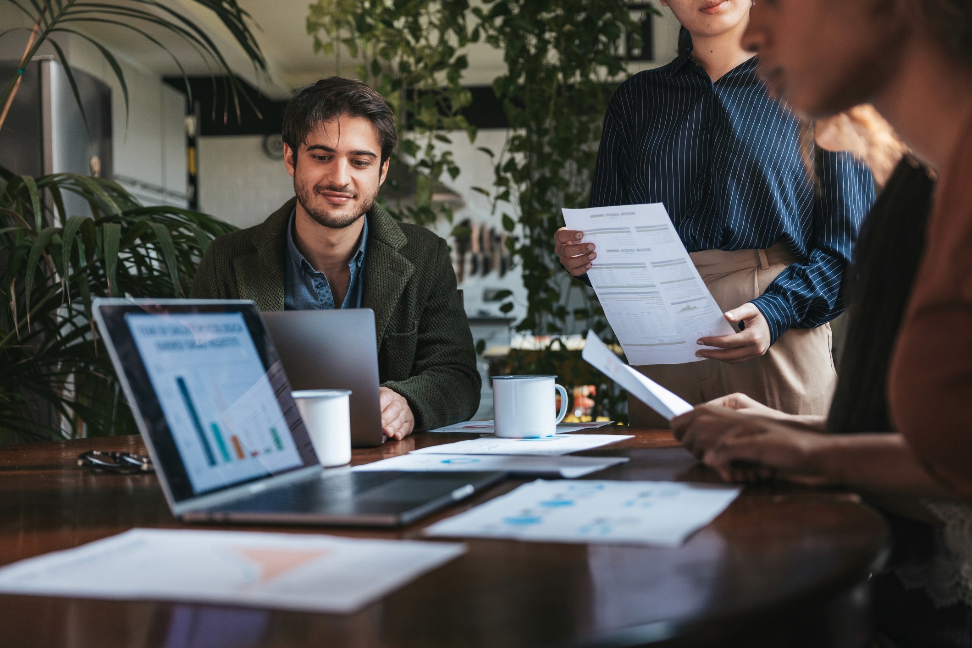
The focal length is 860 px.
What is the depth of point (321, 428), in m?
1.122
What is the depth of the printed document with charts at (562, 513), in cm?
77.0
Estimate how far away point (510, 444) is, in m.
1.271
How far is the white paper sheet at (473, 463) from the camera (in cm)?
107.5
